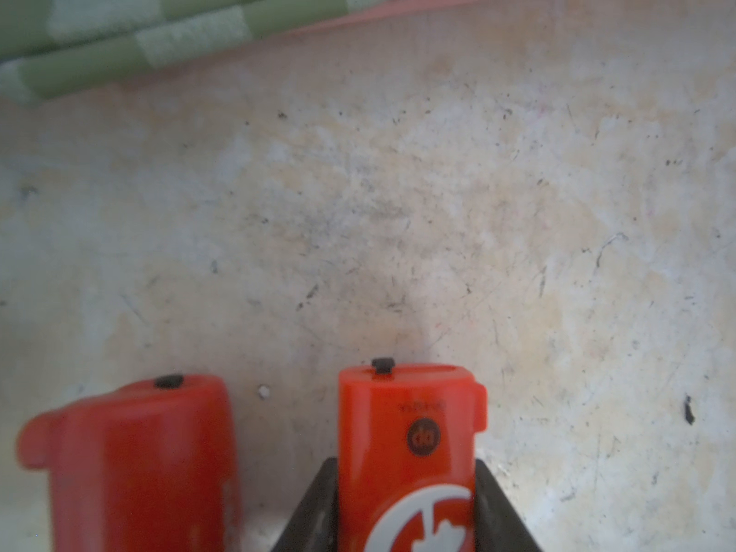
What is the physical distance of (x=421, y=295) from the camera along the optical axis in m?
0.101

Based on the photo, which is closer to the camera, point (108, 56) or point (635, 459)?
point (108, 56)

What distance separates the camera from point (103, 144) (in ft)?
0.308

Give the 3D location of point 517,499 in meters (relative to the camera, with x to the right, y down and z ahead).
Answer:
(0.054, 0.076, 0.103)

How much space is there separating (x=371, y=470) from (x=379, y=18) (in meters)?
0.118

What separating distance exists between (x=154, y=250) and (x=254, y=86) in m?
0.053

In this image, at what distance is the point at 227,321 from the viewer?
96mm

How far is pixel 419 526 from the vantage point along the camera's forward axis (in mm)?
62

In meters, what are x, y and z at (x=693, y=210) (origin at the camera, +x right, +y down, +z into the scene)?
(0.128, -0.024, 0.111)

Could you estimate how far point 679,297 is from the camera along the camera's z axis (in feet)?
0.360

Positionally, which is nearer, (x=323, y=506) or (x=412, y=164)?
(x=323, y=506)

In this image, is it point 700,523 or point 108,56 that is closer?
point 108,56

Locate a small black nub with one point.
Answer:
(382,366)

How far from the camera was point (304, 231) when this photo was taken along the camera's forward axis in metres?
0.098

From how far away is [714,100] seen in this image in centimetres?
11.2

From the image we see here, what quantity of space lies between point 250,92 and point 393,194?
0.165 ft

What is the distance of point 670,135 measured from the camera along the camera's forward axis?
110mm

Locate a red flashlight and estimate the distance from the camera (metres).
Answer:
(406, 420), 0.064 metres

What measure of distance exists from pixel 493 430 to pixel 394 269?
6.4cm
